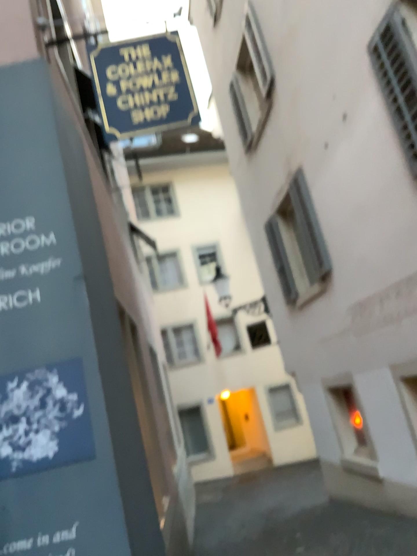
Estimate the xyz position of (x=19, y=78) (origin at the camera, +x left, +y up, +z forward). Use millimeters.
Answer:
(1189, 1227, 2979)

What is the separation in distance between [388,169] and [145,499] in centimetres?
357

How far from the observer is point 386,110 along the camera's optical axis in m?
4.30

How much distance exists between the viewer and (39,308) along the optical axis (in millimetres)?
2557

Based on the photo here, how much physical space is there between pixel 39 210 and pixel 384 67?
3.26 metres

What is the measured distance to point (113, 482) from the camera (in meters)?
2.28

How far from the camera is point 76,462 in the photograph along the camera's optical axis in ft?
7.60

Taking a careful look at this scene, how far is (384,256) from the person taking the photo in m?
4.88

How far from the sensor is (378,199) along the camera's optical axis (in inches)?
188

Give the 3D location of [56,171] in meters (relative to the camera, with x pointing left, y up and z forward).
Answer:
(0.90, 0.60, 2.81)

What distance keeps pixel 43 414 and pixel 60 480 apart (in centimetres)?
33

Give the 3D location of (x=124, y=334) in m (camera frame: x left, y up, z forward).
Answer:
(0.82, -0.61, 4.62)

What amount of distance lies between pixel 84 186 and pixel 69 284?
3.36 ft

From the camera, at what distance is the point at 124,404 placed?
2.84 meters

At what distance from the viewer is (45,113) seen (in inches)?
114

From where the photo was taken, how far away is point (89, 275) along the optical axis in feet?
8.85

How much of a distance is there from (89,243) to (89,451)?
124cm
